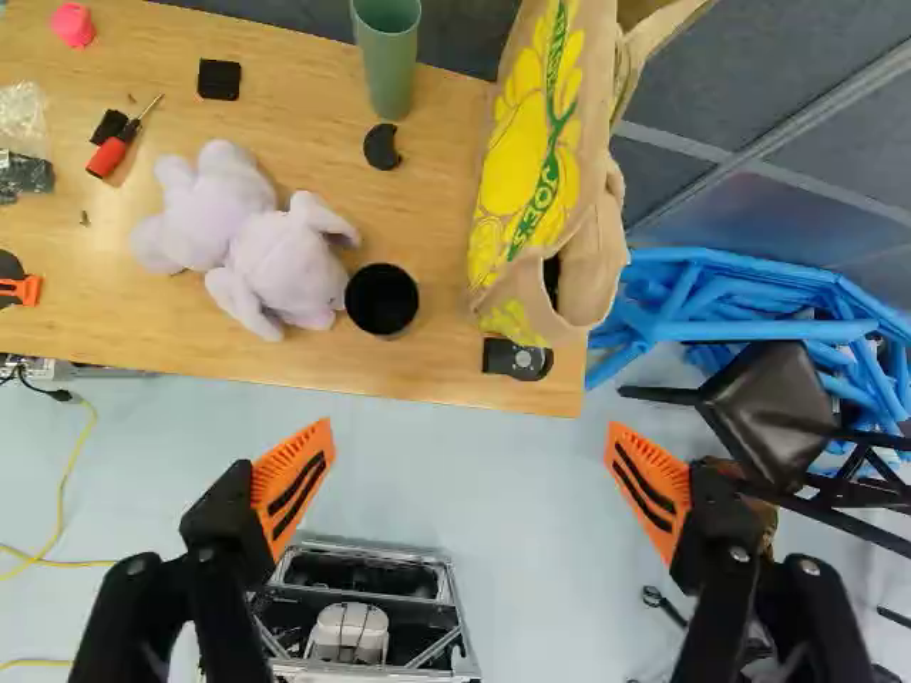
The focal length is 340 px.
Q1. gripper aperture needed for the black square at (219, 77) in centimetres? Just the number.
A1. 6.7

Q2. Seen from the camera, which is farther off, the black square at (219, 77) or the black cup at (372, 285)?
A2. black square

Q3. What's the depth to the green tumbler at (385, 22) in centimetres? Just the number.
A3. 48.1

